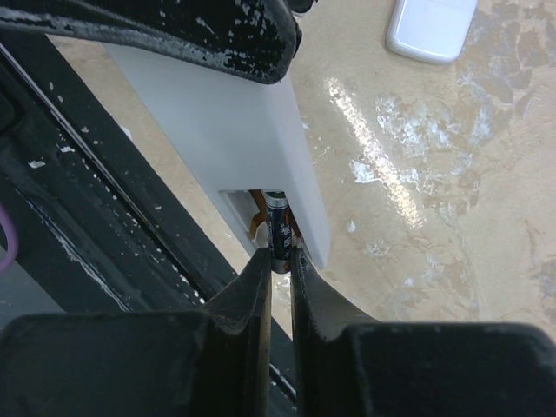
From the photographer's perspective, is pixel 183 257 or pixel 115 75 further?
pixel 183 257

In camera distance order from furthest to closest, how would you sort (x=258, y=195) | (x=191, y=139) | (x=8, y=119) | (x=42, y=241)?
(x=42, y=241)
(x=8, y=119)
(x=258, y=195)
(x=191, y=139)

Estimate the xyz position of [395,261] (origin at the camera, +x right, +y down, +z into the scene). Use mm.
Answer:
(99, 42, 305)

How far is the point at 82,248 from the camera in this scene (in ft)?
0.968

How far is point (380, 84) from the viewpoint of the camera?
0.265 meters

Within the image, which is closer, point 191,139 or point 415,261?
point 191,139

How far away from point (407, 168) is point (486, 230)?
93 mm

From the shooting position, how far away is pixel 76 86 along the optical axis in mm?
269

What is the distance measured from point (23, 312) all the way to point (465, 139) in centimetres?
41.7

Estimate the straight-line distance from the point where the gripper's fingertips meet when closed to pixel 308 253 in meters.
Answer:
0.012

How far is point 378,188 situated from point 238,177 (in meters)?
0.203

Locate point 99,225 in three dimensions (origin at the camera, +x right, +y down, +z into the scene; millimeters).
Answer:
(-159, 10, 291)

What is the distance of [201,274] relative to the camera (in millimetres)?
310

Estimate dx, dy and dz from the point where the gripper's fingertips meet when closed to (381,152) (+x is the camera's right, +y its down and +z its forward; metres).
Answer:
(0.081, -0.068, 0.130)

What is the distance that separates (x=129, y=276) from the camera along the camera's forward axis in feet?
0.995

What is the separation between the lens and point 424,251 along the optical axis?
303mm

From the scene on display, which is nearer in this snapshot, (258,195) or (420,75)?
(258,195)

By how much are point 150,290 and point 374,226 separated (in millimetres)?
208

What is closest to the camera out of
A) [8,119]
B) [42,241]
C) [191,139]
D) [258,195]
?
[191,139]

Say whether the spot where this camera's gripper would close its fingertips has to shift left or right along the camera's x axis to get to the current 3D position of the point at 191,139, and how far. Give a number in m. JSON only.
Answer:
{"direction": "left", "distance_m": 0.025}

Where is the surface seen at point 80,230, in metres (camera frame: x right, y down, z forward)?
(-0.176, 0.015, 0.292)

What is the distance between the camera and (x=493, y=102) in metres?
0.268

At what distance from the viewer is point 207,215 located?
0.294 metres

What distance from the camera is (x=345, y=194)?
0.948 feet

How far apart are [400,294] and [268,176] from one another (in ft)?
0.825

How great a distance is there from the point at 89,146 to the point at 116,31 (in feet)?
0.844

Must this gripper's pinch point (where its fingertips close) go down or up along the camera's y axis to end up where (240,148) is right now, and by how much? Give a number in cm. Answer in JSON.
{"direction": "up", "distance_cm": 3.6}
